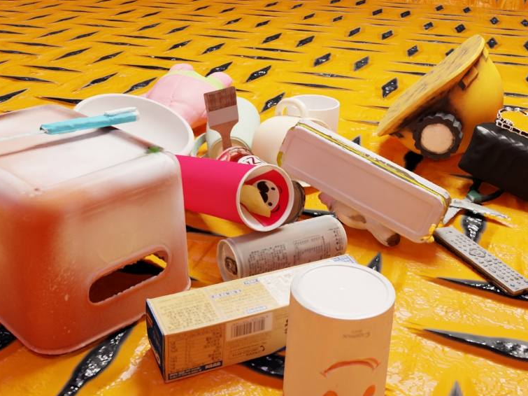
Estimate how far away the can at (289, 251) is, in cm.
68.9
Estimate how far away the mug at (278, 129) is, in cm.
90.6
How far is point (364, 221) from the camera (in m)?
0.773
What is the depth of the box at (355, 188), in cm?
76.0
